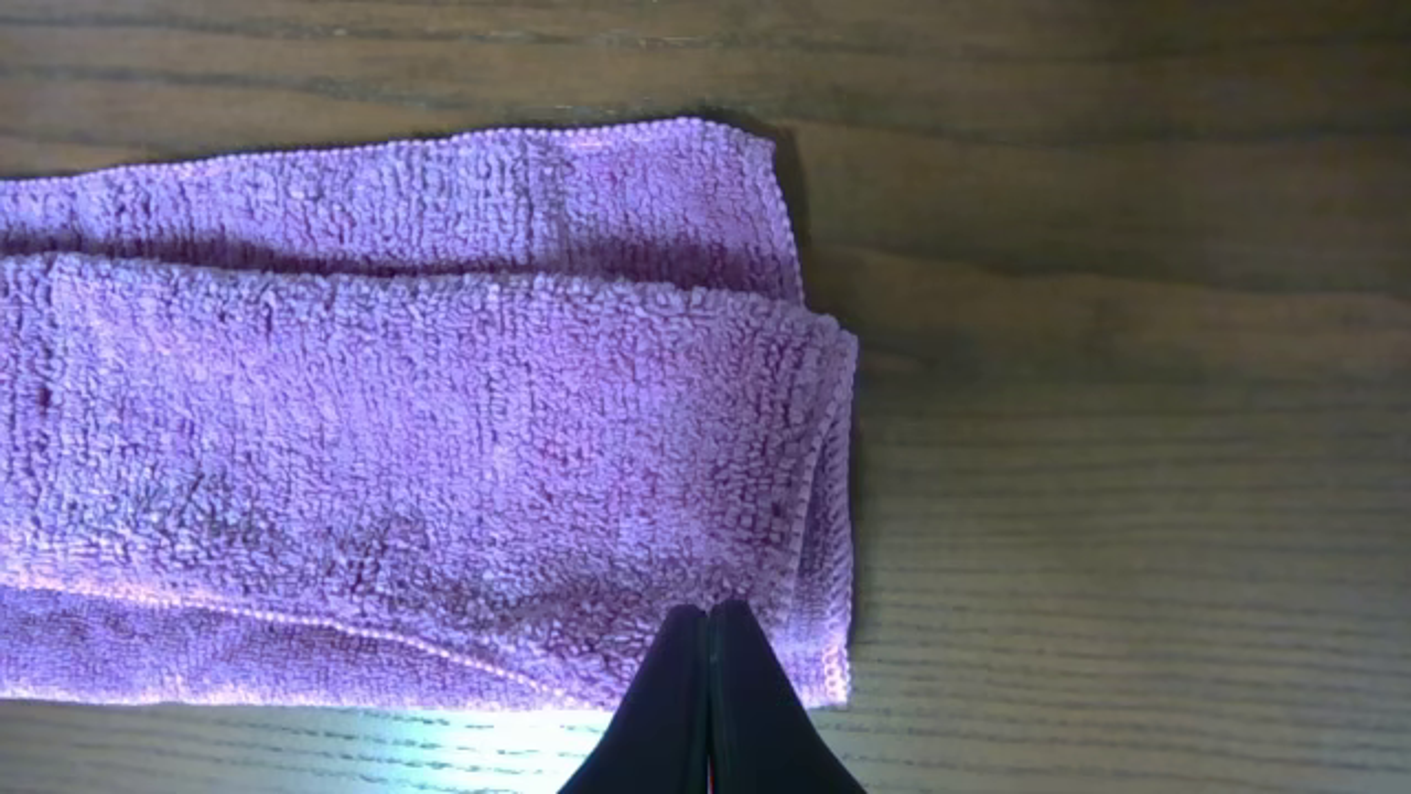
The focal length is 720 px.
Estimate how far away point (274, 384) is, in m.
0.148
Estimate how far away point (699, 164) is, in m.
0.147
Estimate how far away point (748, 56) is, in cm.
15.0
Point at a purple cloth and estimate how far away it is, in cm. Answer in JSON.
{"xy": [428, 382], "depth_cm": 14.3}
